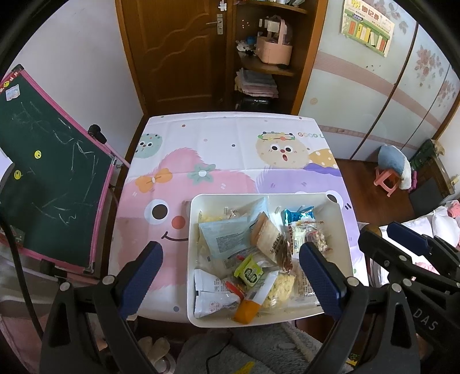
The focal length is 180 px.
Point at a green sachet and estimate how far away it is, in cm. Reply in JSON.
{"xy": [249, 272], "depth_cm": 29.5}
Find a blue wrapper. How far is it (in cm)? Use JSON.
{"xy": [299, 214], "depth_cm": 39.8}
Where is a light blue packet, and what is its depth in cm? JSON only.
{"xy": [224, 239], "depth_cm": 31.3}
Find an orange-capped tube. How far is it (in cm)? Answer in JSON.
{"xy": [246, 311], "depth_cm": 25.4}
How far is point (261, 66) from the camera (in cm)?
81.8
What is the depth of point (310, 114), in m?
1.005
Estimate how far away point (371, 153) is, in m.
1.307
